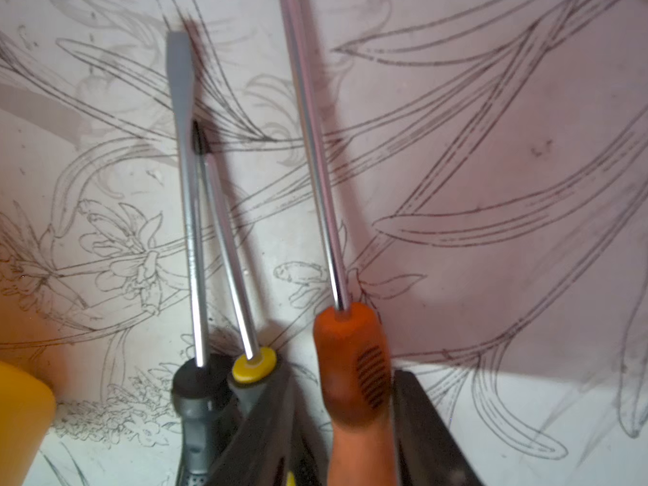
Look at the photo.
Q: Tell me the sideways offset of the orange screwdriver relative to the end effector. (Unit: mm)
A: Right by 3mm.
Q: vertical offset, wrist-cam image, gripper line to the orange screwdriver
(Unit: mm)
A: Up by 14mm.
